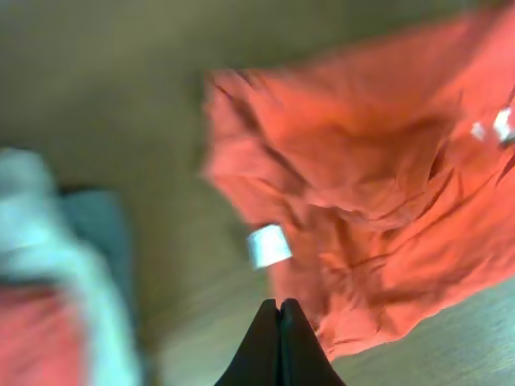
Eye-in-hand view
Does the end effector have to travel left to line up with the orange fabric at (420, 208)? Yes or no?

No.

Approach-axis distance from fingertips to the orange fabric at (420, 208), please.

Approximately 0.181 meters.

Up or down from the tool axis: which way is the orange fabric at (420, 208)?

Down.

